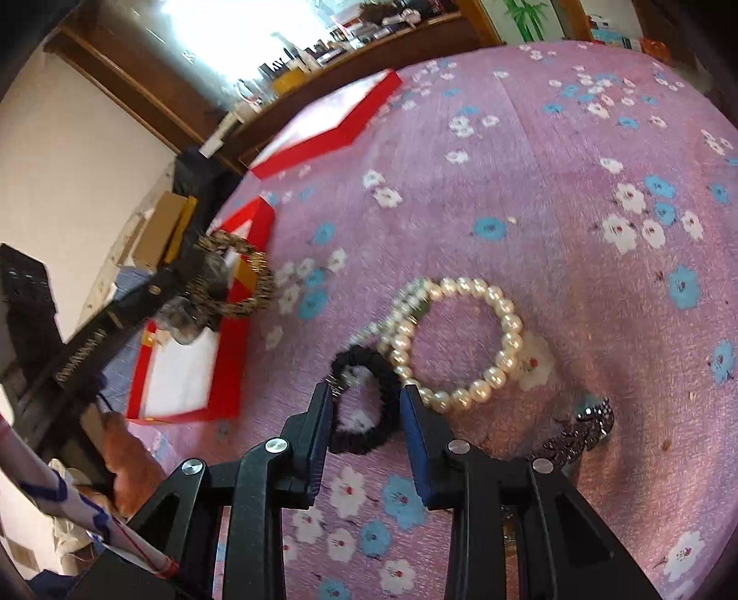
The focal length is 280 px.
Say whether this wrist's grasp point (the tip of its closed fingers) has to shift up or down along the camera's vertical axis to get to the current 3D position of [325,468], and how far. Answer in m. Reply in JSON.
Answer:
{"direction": "down", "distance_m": 0.046}

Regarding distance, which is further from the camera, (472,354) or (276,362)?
(276,362)

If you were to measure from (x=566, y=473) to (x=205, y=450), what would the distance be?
25.9cm

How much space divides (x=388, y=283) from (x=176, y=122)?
144.8cm

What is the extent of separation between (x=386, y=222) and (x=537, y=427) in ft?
0.564

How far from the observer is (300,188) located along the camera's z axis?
0.332 metres

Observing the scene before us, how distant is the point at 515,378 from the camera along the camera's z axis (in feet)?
0.367

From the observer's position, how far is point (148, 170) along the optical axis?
1.135m

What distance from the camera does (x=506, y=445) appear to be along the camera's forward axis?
0.330 feet

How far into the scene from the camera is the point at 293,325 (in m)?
0.210

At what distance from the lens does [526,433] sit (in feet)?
0.322

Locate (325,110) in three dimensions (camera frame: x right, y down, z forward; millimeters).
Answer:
(-65, -353, 383)

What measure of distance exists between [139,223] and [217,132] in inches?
28.94

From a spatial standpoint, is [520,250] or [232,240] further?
[232,240]

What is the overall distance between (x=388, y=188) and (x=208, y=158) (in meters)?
1.348

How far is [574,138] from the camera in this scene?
0.472 feet

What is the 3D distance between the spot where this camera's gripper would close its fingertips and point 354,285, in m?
0.088

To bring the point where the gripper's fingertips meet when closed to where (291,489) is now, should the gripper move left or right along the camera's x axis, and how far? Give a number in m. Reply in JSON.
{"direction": "left", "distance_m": 0.020}

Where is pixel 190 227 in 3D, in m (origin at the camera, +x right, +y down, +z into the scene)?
(-0.721, -0.382, 0.976)

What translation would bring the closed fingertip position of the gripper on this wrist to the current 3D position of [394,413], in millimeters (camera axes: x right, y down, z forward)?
(13, 9, 2)

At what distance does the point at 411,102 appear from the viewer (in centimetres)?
31.1

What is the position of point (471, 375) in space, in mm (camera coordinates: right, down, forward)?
(50, 26, 124)

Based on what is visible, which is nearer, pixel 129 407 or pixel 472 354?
pixel 472 354

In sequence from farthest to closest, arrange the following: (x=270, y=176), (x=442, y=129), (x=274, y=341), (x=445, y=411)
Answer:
(x=270, y=176) > (x=442, y=129) > (x=274, y=341) > (x=445, y=411)

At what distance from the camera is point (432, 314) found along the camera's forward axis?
0.151 meters

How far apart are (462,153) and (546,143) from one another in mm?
75

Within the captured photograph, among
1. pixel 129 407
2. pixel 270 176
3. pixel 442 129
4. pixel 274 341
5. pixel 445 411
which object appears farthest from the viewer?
pixel 270 176
